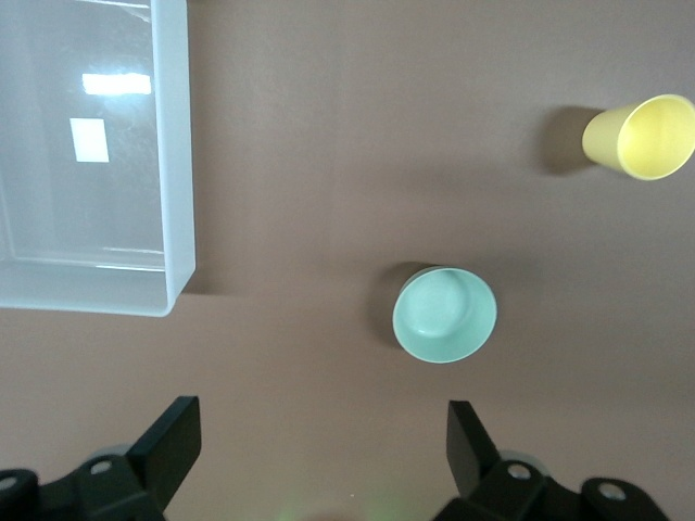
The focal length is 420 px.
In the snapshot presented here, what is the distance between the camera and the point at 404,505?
2.033 ft

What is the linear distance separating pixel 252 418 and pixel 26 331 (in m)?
0.30

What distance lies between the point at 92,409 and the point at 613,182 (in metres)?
0.71

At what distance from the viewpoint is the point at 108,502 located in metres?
0.09

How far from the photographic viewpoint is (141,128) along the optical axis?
1.492 feet

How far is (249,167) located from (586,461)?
618 mm

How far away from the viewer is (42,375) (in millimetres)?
540

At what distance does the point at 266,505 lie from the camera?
61.2 cm

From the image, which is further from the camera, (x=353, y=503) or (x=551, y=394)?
(x=353, y=503)

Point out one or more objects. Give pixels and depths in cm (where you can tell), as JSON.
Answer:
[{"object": "pale mint-green bowl", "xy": [444, 315], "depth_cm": 52.7}, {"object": "clear plastic bin", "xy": [175, 163]}, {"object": "yellow cup", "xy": [641, 137], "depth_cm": 44.8}]

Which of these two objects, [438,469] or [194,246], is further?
[438,469]

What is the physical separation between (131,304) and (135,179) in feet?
0.48

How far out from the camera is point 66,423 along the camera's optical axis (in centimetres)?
56.2

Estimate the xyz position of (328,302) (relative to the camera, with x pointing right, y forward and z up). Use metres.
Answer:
(-0.028, 0.522, -0.046)

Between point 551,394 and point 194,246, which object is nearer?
point 194,246

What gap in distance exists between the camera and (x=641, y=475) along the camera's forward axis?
2.019ft

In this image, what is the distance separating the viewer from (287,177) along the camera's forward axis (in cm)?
47.5

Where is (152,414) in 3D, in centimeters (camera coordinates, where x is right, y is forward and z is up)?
(-26.6, 56.2, -20.0)
